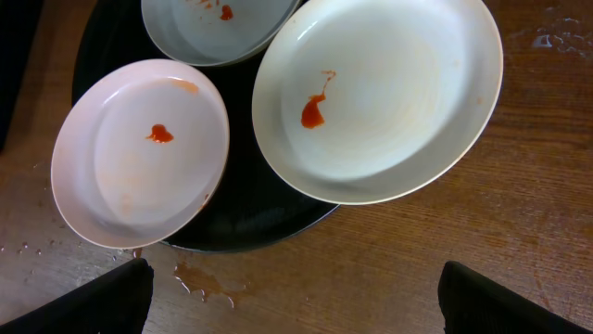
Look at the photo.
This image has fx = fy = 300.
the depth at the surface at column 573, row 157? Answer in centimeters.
approx. 21.3 centimeters
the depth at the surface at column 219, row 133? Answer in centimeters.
approx. 28.1 centimeters
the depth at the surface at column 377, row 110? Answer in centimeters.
approx. 23.5 centimeters
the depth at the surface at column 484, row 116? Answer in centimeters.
approx. 18.1 centimeters
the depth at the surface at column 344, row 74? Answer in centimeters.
approx. 25.2 centimeters
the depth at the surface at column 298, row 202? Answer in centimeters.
approx. 26.3 centimeters
